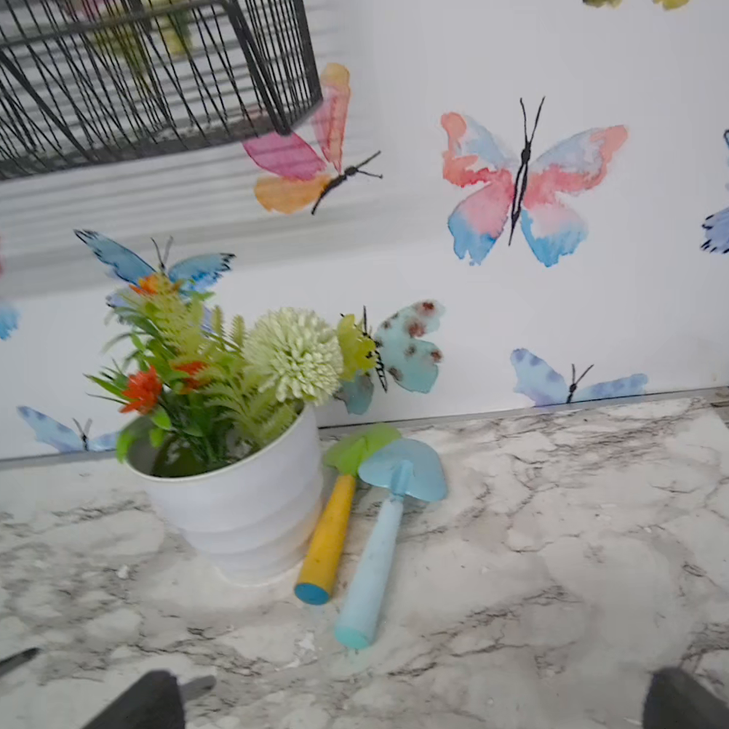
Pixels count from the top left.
distance, fingertips to the trowel at pixel (x=383, y=531)	255 mm.
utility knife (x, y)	Utility knife not visible.
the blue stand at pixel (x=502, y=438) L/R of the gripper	Not visible.
gap fingertips the white flowerpot at pixel (x=238, y=508)	234 mm.
